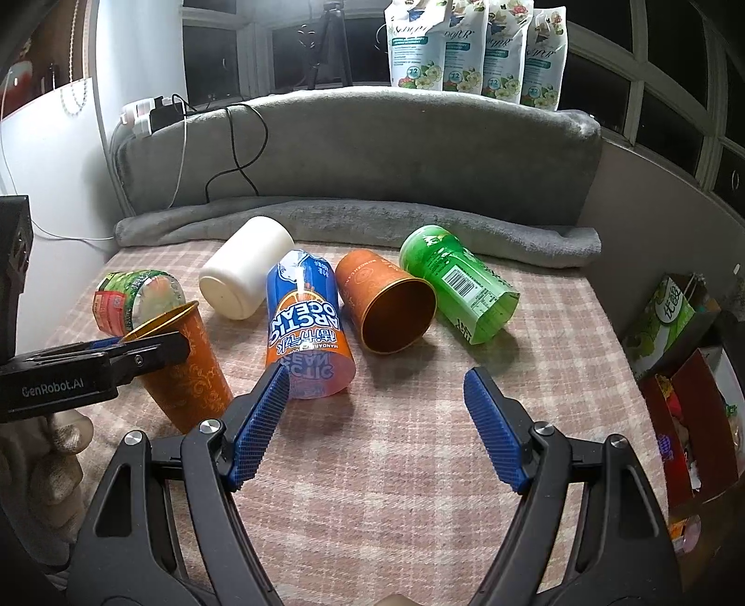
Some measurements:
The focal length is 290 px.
[request] From the camera's view, does putting your hand on the right side of the green bottle near <459, 285> and pushing move the green bottle near <459, 285> toward the blue-orange can near <305, 327>?
[reply] Yes
[request] Seen from the reverse side of a transparent slide of this photo, which side of the green bottle near <459, 285> is the blue-orange can near <305, 327> on: right or left?
[reply] Right
